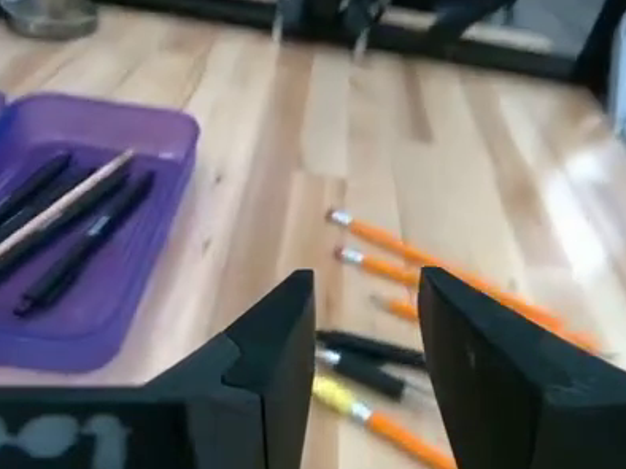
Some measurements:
Question: Would shoving the pale pencil at column 70, row 196 rightward bring it closer to the middle of the picture?
Answer: yes

Question: Which way should I slide the crop box to centre the pale pencil at column 70, row 196, right or left?
Answer: left

Question: If your eyes travel down the frame, which of the pale pencil at column 70, row 196 or the orange pencil at column 331, row 393 is the final one they meet?
Answer: the orange pencil

